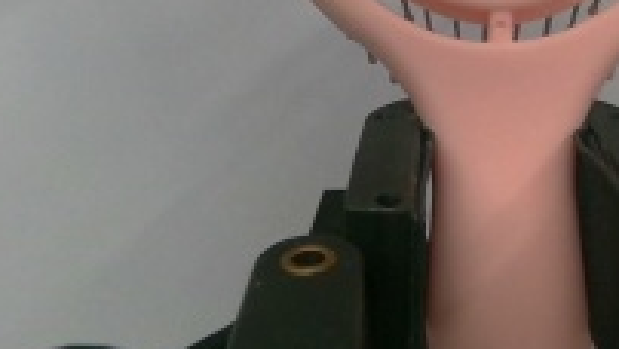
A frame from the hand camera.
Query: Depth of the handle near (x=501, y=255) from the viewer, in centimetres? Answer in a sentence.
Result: Looking through the camera, the handle near (x=501, y=255) is about 7.5 centimetres away.
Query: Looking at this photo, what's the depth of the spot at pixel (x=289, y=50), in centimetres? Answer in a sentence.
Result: The spot at pixel (x=289, y=50) has a depth from the camera of 18.8 centimetres.
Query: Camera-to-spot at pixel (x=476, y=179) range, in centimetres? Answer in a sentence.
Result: Relative to the camera, the spot at pixel (x=476, y=179) sits at a depth of 7.7 centimetres.
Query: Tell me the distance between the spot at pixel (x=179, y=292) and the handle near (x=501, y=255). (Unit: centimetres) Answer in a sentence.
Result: distance from the spot at pixel (x=179, y=292) to the handle near (x=501, y=255) is roughly 10.7 centimetres
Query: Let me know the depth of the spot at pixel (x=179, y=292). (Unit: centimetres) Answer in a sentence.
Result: From the viewpoint of this photo, the spot at pixel (x=179, y=292) is 16.7 centimetres away.
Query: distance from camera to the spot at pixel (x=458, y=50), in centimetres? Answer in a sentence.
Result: The estimated depth of the spot at pixel (x=458, y=50) from the camera is 7.8 centimetres.
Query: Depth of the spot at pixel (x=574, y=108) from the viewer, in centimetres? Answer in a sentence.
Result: The depth of the spot at pixel (x=574, y=108) is 7.6 centimetres.
